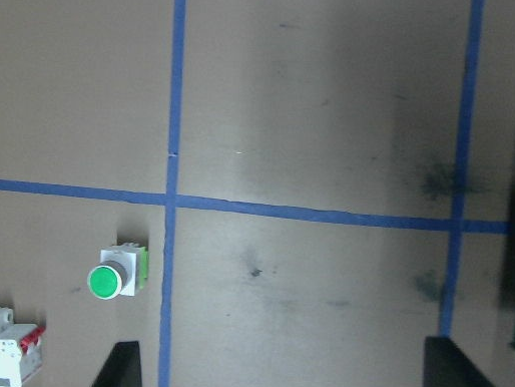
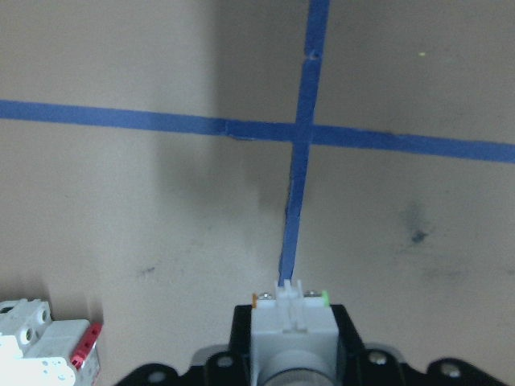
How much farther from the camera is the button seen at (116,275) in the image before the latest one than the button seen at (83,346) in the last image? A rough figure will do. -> 138 mm
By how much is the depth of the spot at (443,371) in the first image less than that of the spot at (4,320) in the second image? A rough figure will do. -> 78 mm
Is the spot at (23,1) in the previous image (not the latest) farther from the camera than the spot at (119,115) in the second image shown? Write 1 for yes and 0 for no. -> 1
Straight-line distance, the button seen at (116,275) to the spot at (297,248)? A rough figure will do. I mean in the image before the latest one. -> 151 mm
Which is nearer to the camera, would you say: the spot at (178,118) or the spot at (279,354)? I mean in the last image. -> the spot at (279,354)
